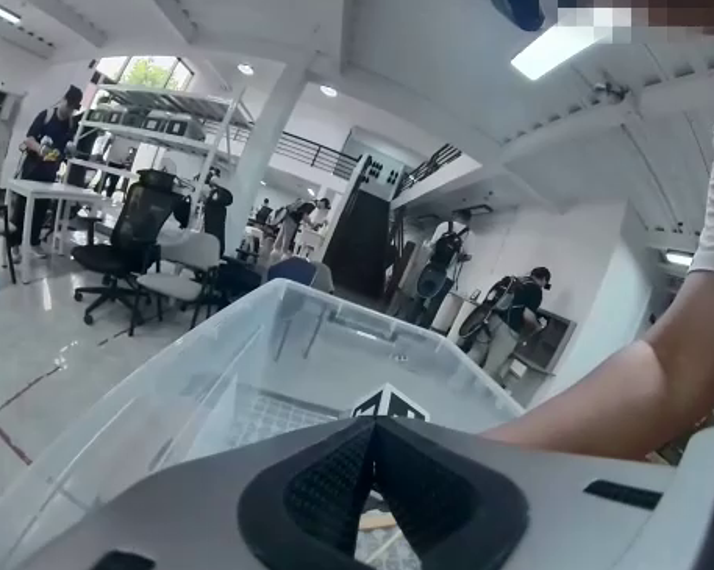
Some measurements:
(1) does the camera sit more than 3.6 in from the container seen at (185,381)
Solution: Yep
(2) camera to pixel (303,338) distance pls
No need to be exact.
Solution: About 20 in
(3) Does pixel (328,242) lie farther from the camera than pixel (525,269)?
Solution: Yep
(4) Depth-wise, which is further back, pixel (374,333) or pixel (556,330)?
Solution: Pixel (556,330)
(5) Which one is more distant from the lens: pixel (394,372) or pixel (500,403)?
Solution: Pixel (394,372)
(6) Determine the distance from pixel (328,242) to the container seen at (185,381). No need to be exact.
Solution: About 159 in
